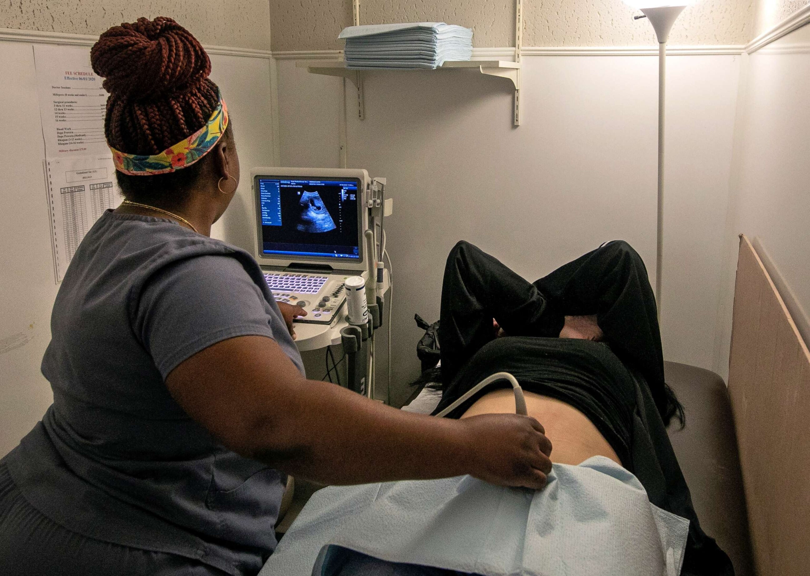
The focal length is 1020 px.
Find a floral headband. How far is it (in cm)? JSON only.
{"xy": [177, 151], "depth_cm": 153.1}
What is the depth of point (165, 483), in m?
1.525
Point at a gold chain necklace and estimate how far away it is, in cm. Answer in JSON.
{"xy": [161, 210], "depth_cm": 156.8}
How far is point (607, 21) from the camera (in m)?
2.929
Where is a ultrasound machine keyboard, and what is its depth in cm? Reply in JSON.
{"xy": [309, 294], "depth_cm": 268.9}
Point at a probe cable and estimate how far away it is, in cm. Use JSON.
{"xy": [486, 383], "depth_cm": 166.4}
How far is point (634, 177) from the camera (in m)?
3.048
